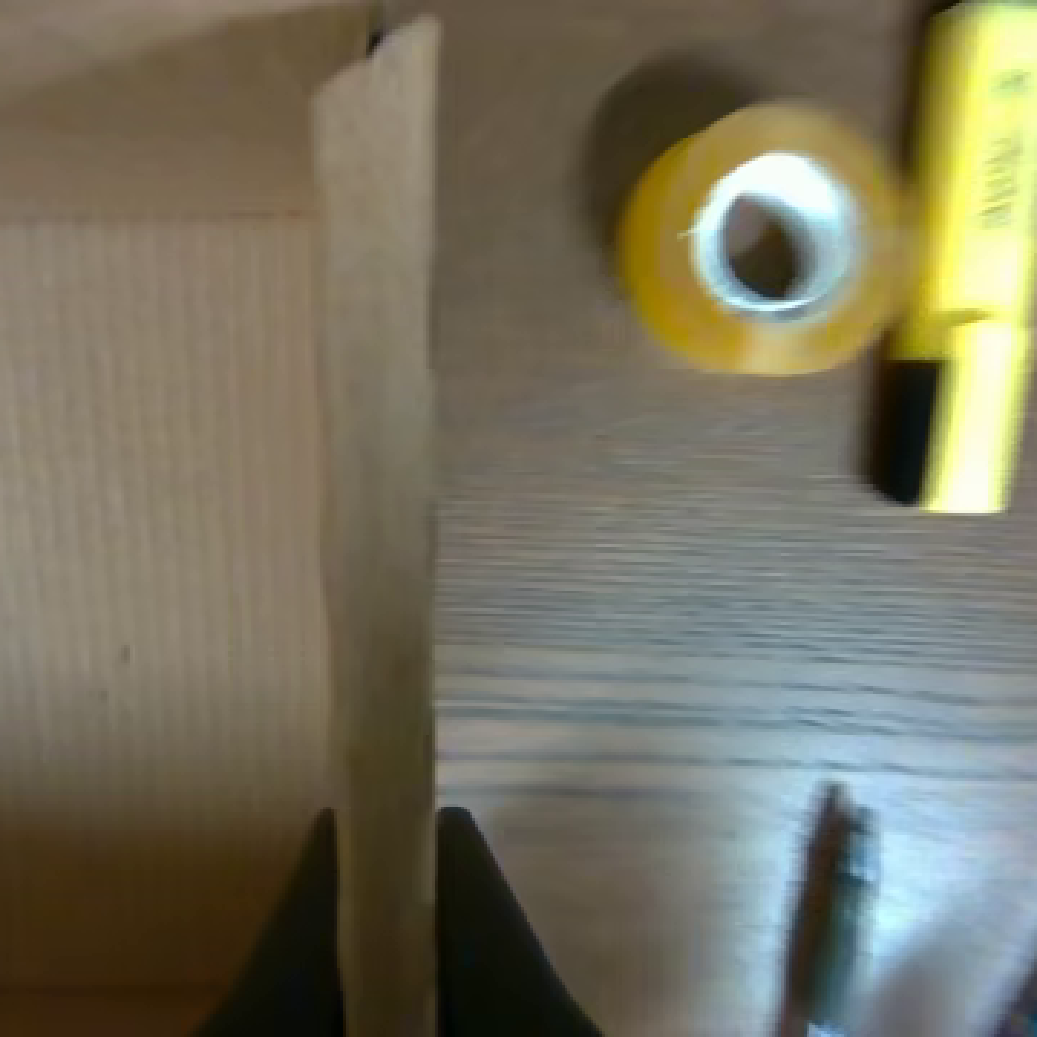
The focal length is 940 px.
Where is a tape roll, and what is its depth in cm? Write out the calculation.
Location: (779, 162)
Opposite edges: (620, 240), (908, 240)
Size in pixels = 908 - 620 = 288 px
True size ≈ 6.2 cm
Depth = focal length * true size / size in pixels = 940 * 6.2 / 288 = 20.2 cm
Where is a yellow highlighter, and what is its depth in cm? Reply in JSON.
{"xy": [960, 390], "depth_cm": 21.0}
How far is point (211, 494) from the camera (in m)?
0.207
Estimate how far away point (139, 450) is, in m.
0.204
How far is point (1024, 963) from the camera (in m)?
0.253
